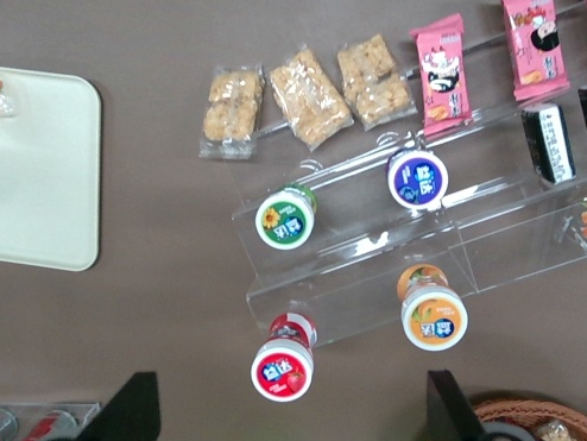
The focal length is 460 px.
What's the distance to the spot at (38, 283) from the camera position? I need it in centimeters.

About 68.7cm

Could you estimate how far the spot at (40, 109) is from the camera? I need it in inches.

About 24.8in

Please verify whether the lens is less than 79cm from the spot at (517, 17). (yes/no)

Yes

